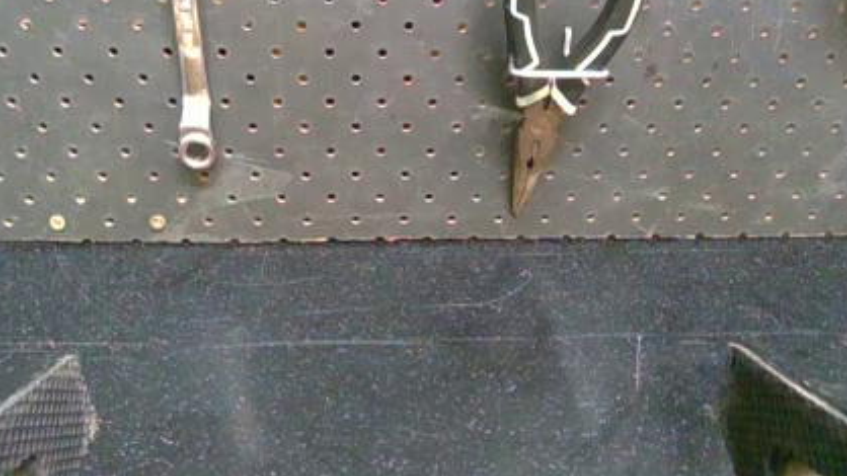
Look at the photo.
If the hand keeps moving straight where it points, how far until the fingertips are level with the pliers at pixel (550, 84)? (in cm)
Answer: 21.7 cm
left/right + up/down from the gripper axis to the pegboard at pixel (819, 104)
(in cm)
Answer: 21.1 cm right; 5.9 cm down
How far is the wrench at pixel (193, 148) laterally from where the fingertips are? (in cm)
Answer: 11.4 cm left
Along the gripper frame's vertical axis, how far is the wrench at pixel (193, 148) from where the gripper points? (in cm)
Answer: 7.5 cm down
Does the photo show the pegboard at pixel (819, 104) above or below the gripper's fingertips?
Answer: above
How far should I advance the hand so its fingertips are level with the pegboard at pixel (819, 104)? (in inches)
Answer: 10.3 in
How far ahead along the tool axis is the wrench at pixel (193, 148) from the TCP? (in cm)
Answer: 22.0 cm
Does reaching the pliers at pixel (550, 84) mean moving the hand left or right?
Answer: right
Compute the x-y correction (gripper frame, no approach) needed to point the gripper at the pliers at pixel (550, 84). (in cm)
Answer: 6.0 cm right; 3.5 cm down
